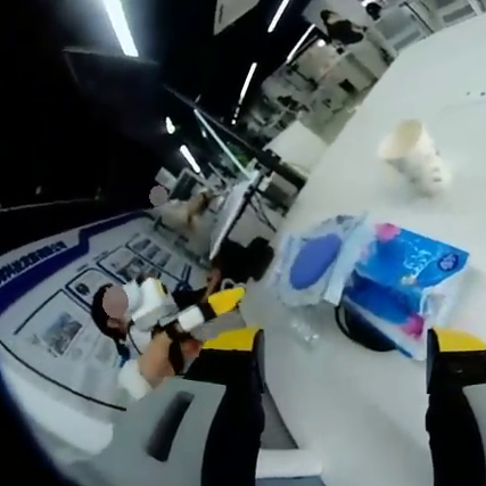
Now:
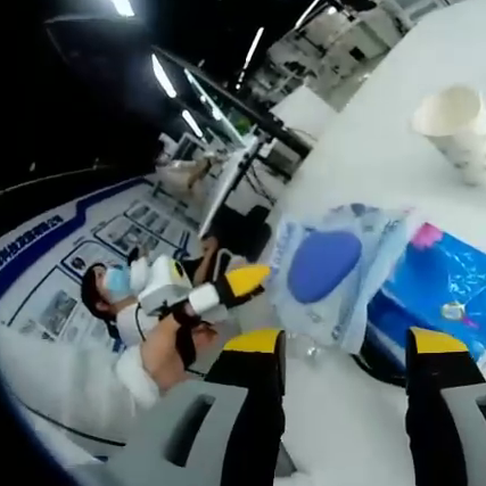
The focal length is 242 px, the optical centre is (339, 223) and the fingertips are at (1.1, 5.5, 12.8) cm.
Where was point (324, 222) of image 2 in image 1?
[316, 231]
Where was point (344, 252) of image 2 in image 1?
[329, 248]
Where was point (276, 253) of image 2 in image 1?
[279, 262]
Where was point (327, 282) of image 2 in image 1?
[317, 271]
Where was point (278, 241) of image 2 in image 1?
[281, 253]
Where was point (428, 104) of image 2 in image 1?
[390, 135]
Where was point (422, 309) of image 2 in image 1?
[386, 279]
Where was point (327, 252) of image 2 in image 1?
[317, 251]
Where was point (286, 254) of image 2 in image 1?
[287, 261]
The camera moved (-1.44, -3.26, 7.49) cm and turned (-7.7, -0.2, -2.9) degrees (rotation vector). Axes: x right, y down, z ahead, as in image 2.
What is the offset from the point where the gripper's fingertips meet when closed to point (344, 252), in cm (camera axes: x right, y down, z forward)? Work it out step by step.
Same point in image 1: (329, 248)
Lens distortion: small
With the camera's turn undone = (329, 248) rotated by (7.7, 0.2, 2.9) degrees = (329, 215)
Shift in y = 215 − 252 = -37 px
Pixels from centre = 215 − 223 = -8 px
Depth = (focal length × move down − pixels from centre × move ahead) ÷ shift = (242 × (-3.26) − (-8) × 7.49) ÷ (-37) = (-788.92 − (-59.92)) ÷ (-37) = -729 ÷ (-37) = 19.7 cm
Right of the camera = (x − centre x) × depth ÷ focal length = (344 − 339) × 19.7 ÷ 242 = 0.4 cm
Down from the camera = (y − centre y) × depth ÷ focal length = (252 − 223) × 19.7 ÷ 242 = 2.4 cm
Offset = (right, down, depth) − fingertips = (0.4, 2.4, 19.7) − (1.1, 5.5, 12.8) = (-0.7, -3.1, 6.9) cm
Between the fingers? no
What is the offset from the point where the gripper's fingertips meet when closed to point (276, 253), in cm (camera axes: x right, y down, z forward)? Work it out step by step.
Same point in image 1: (279, 262)
Lens distortion: small
With the camera's turn undone = (279, 262) rotated by (7.7, 0.2, 2.9) degrees = (280, 226)
Shift in y = 226 − 253 = -27 px
Pixels from centre = 226 − 223 = 3 px
Depth = (focal length × move down − pixels from centre × move ahead) ÷ shift = (242 × (-3.26) − 3 × 7.49) ÷ (-27) = (-788.92 − 22.47) ÷ (-27) = -811.39 ÷ (-27) = 30.1 cm
Right of the camera ≈ -8.2 cm
Down from the camera ≈ 3.8 cm
Offset = (right, down, depth) − fingertips = (-8.2, 3.8, 30.1) − (1.1, 5.5, 12.8) = (-9.3, -1.7, 17.3) cm
Between the fingers? no
